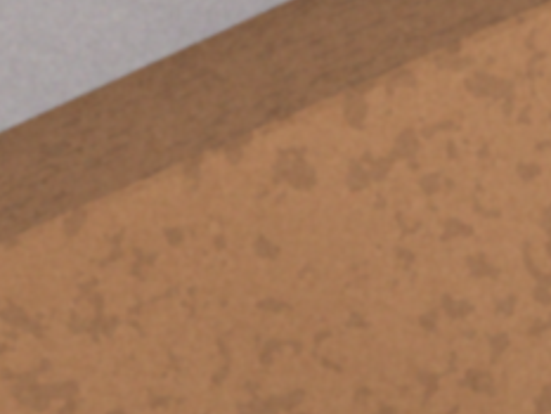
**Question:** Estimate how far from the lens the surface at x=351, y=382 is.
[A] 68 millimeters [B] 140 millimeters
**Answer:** B

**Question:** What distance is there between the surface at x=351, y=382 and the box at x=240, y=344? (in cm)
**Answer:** 1.2 centimeters.

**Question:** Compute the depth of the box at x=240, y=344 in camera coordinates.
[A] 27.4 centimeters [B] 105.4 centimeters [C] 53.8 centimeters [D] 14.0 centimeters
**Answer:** D

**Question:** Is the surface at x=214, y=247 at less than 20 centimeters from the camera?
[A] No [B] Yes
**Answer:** B

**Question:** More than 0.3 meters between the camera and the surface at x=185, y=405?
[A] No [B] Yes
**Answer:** A

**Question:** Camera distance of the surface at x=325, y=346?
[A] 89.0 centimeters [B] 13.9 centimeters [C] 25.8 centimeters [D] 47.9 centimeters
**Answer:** B

